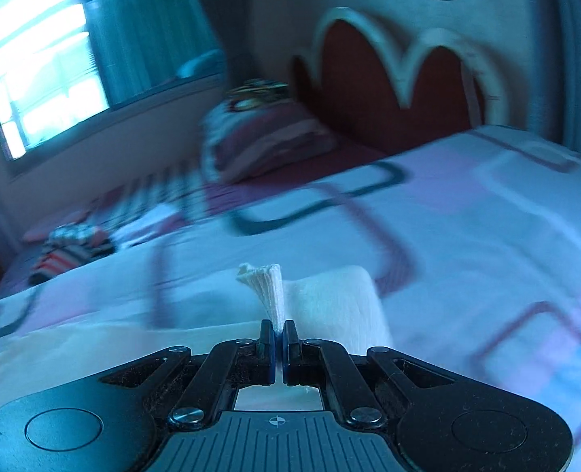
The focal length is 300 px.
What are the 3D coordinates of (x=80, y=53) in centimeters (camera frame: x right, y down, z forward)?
(-131.5, -120.2, 130.5)

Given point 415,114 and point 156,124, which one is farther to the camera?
point 156,124

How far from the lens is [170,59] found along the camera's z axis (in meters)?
1.610

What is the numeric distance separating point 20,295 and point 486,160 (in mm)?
798

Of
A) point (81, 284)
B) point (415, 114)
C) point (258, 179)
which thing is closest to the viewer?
point (81, 284)

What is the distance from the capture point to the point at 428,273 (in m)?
0.246

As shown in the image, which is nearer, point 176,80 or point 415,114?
point 415,114

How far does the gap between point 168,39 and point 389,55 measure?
4.907 feet

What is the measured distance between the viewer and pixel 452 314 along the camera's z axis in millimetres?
204

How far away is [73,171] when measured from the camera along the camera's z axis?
148.5cm

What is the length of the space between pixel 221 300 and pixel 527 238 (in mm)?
324

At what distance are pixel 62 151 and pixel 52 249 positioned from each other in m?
1.106

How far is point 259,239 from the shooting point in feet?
1.120

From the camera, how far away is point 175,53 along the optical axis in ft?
5.276

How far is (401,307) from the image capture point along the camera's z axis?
8.73 inches

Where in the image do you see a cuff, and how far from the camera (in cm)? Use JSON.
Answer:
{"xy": [268, 287], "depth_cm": 15.3}

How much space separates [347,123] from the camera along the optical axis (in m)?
1.254

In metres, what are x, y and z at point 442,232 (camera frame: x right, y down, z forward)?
(0.158, -0.006, 0.286)
